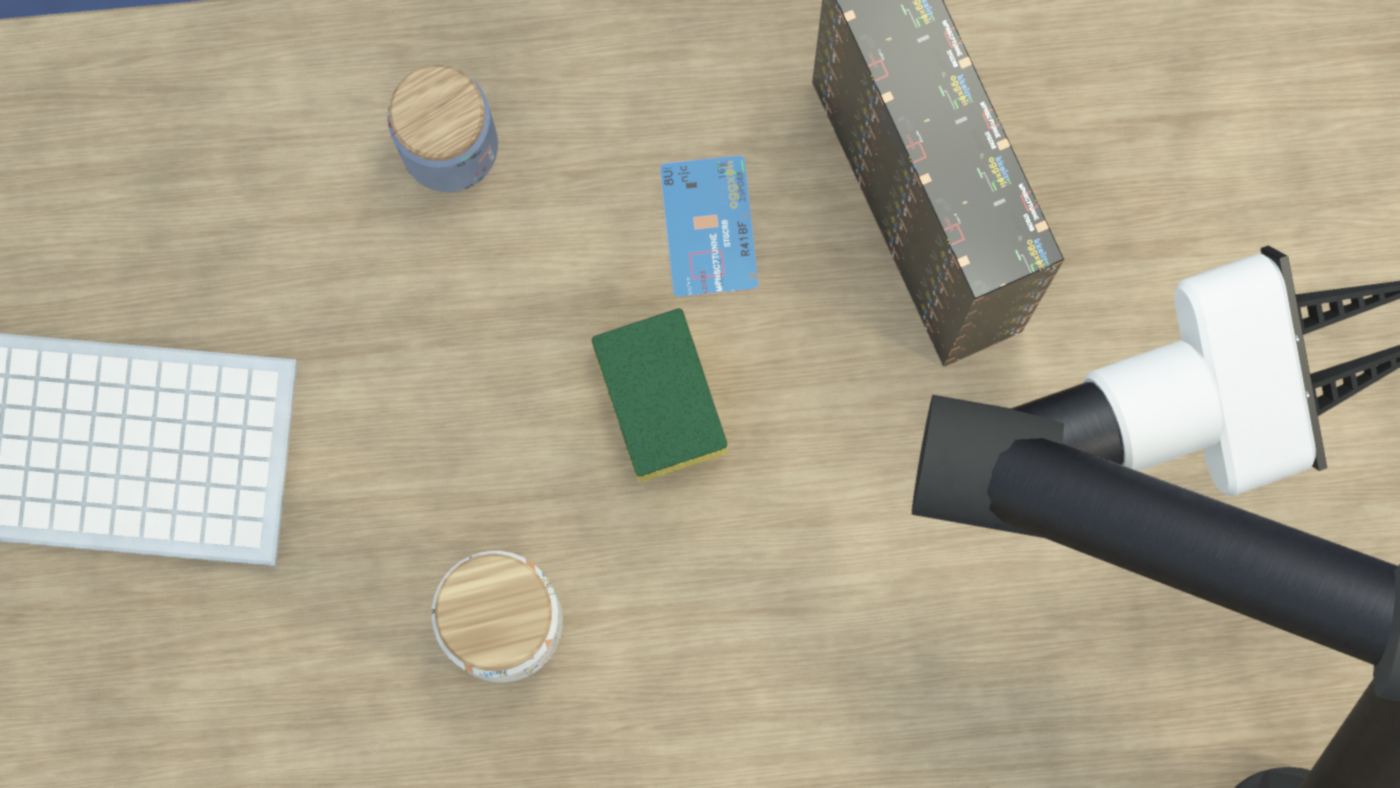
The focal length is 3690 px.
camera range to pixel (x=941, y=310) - 7 ft
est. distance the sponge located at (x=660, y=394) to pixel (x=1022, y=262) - 1 ft
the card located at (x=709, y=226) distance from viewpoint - 8 ft
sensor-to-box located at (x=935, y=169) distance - 7 ft
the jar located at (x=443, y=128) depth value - 7 ft
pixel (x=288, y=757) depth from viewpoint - 8 ft
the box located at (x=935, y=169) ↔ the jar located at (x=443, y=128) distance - 1 ft
